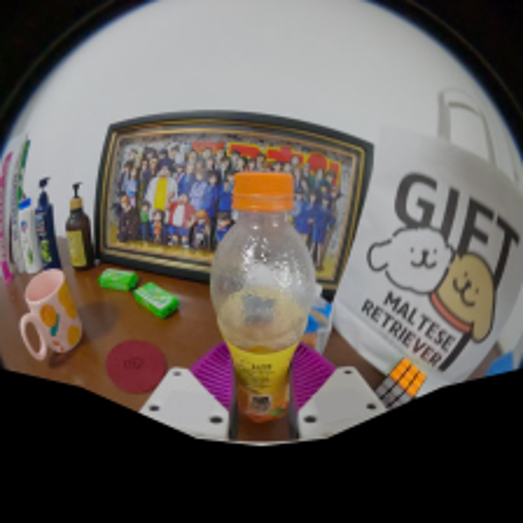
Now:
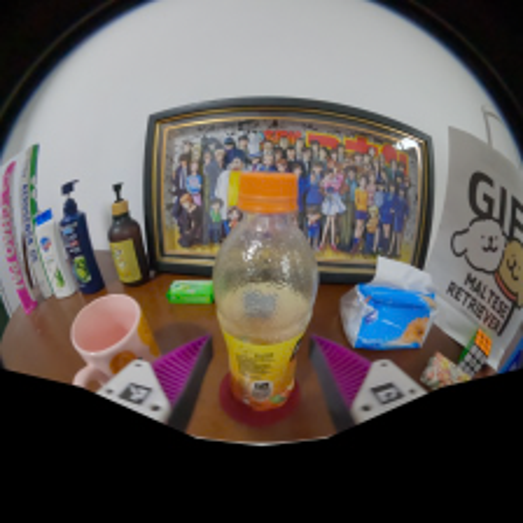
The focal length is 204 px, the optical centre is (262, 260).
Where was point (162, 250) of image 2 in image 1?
[105, 243]
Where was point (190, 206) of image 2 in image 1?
[127, 206]
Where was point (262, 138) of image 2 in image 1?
[189, 149]
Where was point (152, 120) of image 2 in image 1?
[111, 129]
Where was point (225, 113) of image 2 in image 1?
[165, 125]
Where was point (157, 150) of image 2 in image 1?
[110, 156]
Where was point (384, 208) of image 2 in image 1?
[300, 218]
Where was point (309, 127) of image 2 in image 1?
[234, 137]
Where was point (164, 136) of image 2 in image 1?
[117, 144]
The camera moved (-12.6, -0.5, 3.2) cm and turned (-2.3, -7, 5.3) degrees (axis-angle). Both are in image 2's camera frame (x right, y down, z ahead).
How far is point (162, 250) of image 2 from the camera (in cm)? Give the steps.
Match in image 1: (105, 243)
Lens distortion: too large to triangulate
Estimated depth ≈ 40.1 cm
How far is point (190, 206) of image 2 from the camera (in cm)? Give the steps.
Match in image 1: (127, 206)
Lens distortion: too large to triangulate
Estimated depth ≈ 37.1 cm
